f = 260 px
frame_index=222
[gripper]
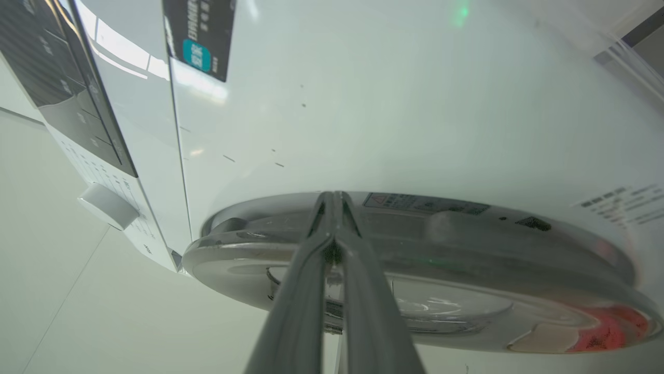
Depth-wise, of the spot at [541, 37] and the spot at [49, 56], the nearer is the spot at [541, 37].
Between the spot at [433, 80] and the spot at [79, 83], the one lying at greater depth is the spot at [79, 83].
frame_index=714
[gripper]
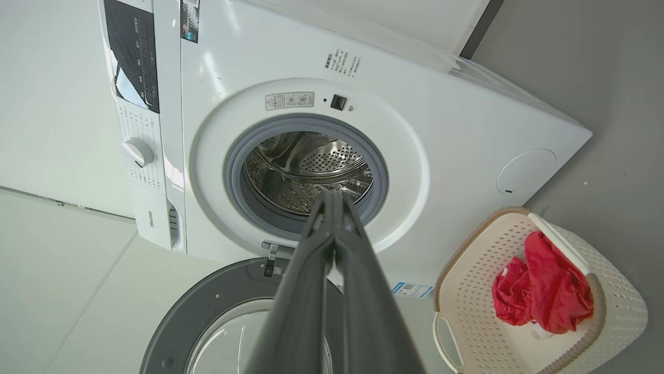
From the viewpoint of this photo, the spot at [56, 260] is 109.3 cm away.
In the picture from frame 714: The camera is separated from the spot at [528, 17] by 69.3 cm.
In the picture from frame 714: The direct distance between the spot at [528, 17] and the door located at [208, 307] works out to 111.6 cm.
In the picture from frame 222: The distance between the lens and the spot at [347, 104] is 11.7 cm.
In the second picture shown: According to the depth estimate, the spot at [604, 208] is 42.9 cm from the camera.
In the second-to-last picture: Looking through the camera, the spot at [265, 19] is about 9.4 cm away.
